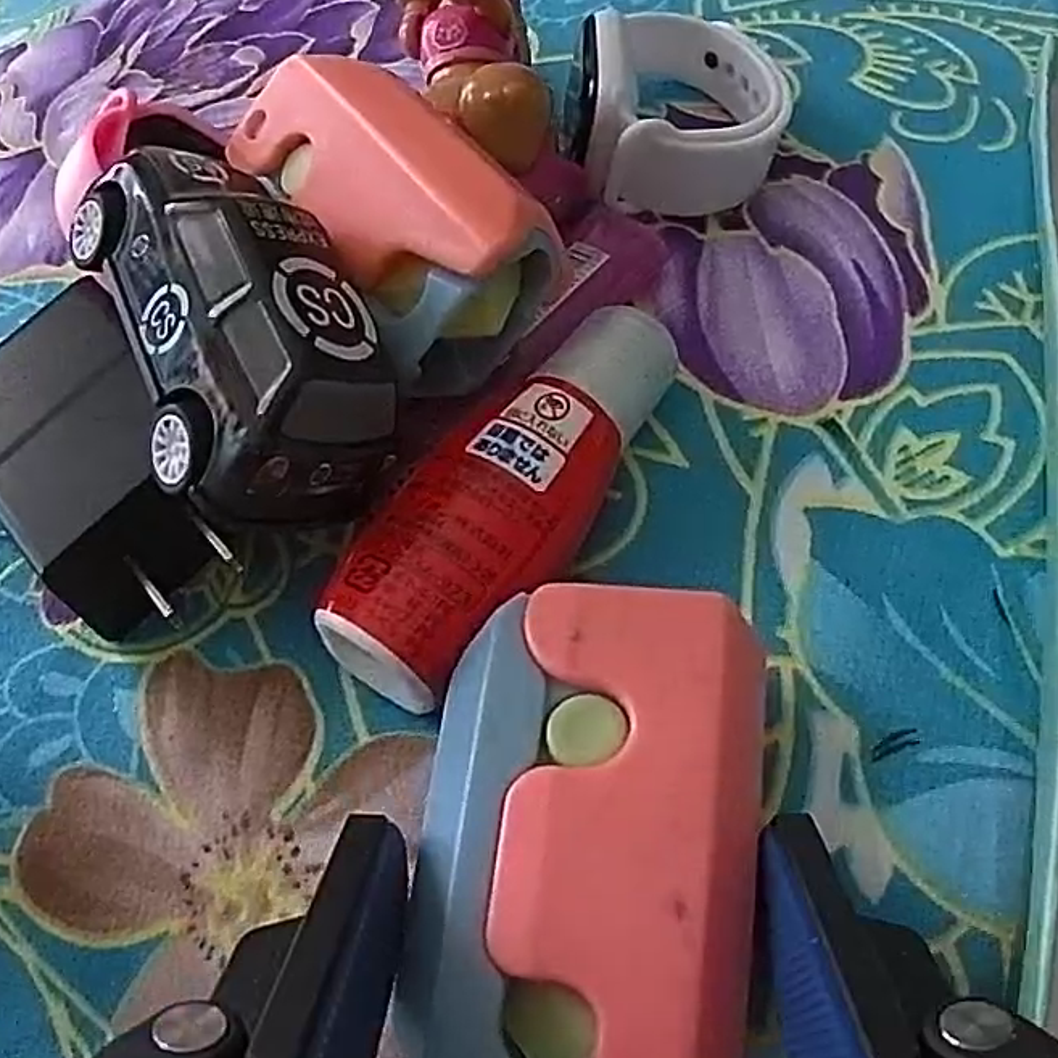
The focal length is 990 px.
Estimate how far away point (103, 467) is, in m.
0.14
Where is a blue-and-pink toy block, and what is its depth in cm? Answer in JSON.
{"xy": [624, 852], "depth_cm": 11.0}
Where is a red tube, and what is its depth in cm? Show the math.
Pixel: (495, 498)
Opposite edges: (441, 434), (573, 565)
Size in the image = sqrt((573 - 441)^2 + (565 - 434)^2) = 186 px
True size ≈ 2.8 cm
Depth = focal length * true size / size in the image = 990 * 2.8 / 186 = 14.9 cm
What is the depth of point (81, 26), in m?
0.28
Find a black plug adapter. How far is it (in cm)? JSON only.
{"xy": [60, 466], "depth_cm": 13.9}
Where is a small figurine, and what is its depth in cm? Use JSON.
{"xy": [471, 39], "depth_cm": 17.9}
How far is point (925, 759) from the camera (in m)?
0.13
